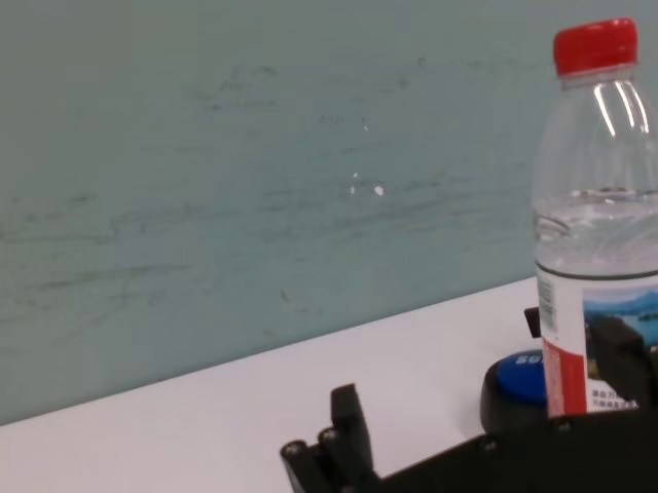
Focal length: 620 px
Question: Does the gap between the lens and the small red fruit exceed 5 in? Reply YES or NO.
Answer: can't see any small red fruit

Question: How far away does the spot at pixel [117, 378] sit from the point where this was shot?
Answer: 20.2 in

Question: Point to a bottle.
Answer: [596, 205]

